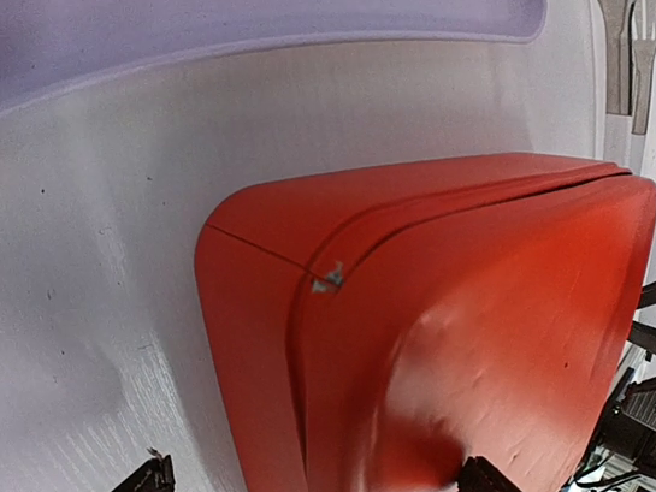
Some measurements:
**Which direction, left or right, aligns the end effector with the purple tray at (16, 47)?**
left

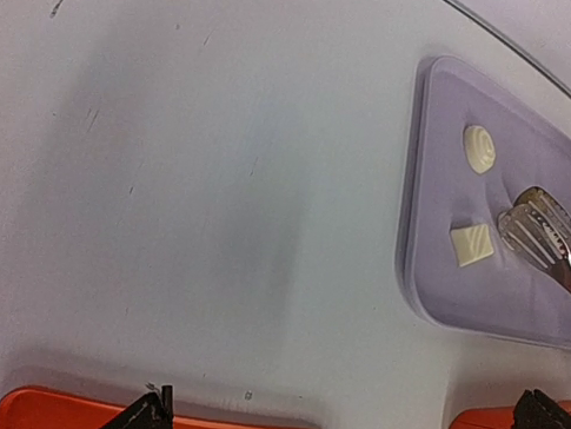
**Which direction, left or right, aligns the end effector with the lilac tray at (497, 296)?**
right

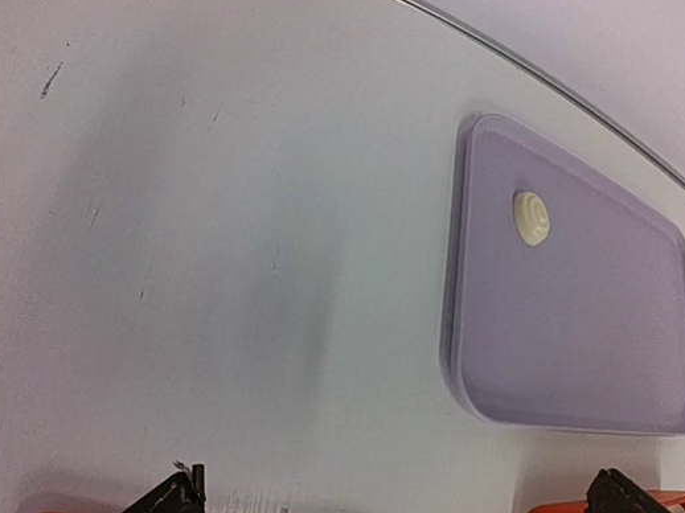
**Which direction, left or right, aligns the end effector with the purple tray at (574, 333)?**
right

